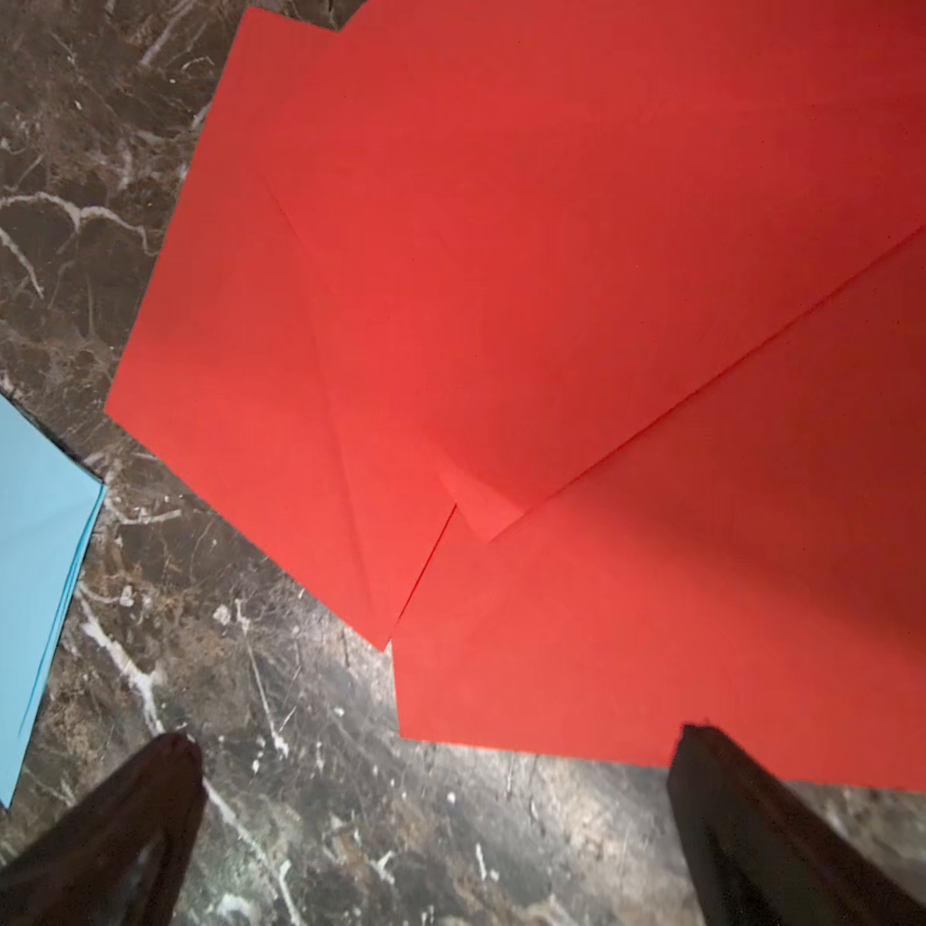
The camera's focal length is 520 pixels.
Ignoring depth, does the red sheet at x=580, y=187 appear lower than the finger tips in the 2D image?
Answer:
no
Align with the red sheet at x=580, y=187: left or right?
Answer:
right
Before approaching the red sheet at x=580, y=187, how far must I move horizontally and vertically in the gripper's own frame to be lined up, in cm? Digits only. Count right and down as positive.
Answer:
[4.6, -8.7]
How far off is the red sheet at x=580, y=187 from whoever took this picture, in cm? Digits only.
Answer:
17.0
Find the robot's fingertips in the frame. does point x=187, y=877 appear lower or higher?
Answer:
lower
